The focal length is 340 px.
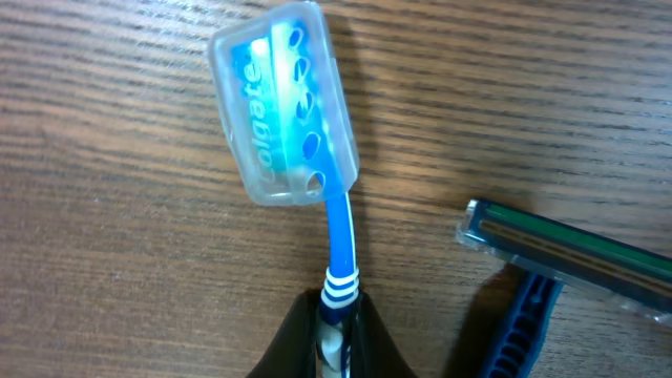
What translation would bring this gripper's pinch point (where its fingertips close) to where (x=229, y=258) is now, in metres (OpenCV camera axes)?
(-0.030, -0.014, 0.003)

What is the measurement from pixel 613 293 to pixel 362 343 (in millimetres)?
52

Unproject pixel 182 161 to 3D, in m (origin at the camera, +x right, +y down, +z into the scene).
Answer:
(-0.041, -0.008, 0.089)

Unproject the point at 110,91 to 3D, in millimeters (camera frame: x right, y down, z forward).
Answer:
(-56, -24, 84)

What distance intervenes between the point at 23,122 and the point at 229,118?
0.058 m

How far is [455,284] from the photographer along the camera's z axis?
0.097 meters

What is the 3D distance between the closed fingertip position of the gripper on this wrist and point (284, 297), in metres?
0.017

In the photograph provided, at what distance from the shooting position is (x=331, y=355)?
88 mm

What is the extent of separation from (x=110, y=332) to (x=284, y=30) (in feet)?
0.365

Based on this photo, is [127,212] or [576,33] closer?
[576,33]

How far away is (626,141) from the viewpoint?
3.18 inches

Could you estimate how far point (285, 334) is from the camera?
0.068 m

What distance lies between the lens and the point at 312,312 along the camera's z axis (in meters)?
0.086

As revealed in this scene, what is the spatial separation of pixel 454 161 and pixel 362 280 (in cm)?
4.2

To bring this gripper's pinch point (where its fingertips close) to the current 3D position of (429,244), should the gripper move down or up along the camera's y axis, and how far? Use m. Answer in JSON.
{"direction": "up", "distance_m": 0.019}

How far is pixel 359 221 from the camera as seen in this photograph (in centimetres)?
9.1

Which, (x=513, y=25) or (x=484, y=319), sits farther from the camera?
(x=484, y=319)

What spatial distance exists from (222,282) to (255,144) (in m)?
0.049

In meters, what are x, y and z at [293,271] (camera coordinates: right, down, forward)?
(-0.013, 0.023, 0.098)

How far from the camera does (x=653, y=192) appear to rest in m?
0.084

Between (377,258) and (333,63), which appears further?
(377,258)

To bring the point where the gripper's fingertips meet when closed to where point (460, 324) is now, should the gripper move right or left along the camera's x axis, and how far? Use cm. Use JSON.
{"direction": "right", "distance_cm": 3.8}

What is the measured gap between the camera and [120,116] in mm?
86

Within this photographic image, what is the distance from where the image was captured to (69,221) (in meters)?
0.098

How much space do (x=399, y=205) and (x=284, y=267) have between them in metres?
0.038
